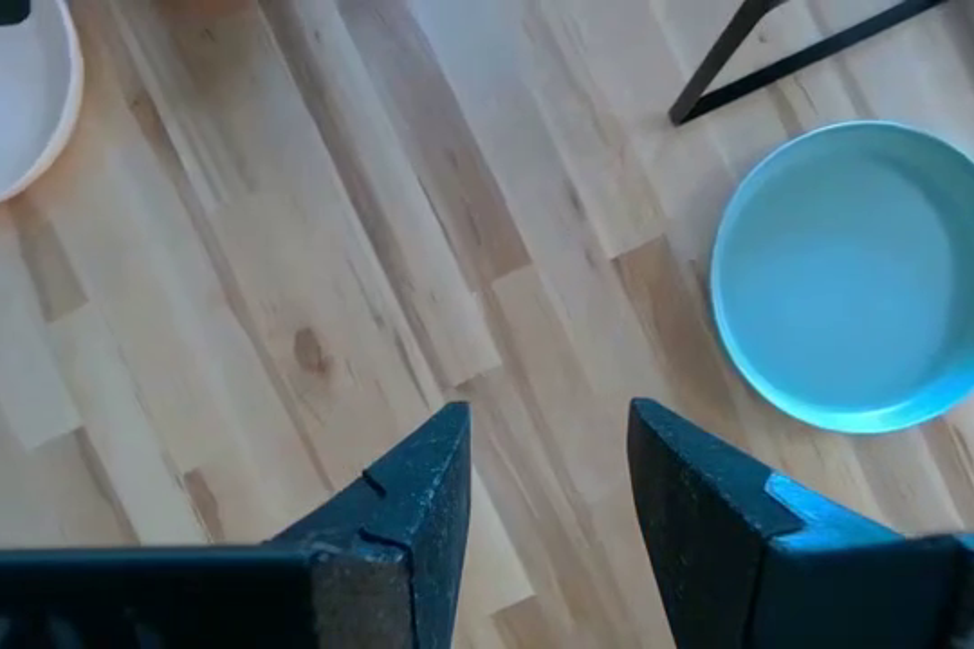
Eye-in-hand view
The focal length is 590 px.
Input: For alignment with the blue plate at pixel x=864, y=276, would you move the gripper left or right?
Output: Hmm, right.
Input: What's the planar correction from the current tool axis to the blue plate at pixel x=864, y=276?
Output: Move 220 mm right and 45 mm down.
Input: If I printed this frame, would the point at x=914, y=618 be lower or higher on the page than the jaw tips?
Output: The point at x=914, y=618 is lower in the frame.
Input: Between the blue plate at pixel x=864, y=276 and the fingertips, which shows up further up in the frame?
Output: The blue plate at pixel x=864, y=276 is further up in the frame.
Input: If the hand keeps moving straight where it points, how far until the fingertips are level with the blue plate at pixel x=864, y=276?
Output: It's 260 mm.
